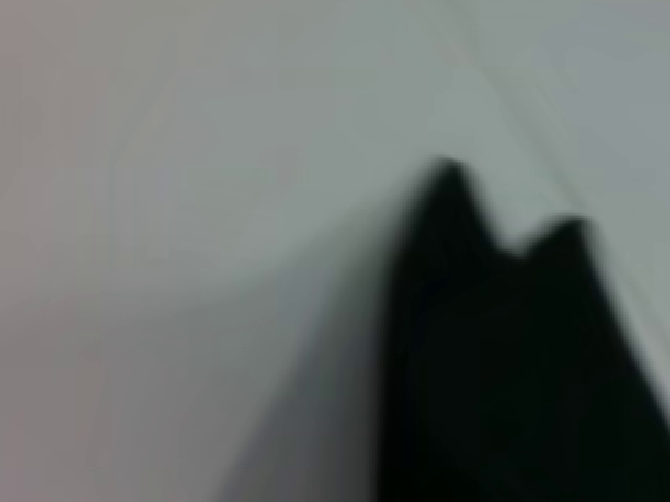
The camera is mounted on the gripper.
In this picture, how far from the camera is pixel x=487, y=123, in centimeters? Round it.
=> 35 cm.
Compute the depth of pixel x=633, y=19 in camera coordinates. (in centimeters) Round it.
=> 53 cm.
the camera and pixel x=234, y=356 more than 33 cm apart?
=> No.
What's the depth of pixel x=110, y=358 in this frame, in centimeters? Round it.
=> 19 cm.
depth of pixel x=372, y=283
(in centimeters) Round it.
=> 26 cm.
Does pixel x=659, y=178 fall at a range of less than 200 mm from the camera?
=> No.
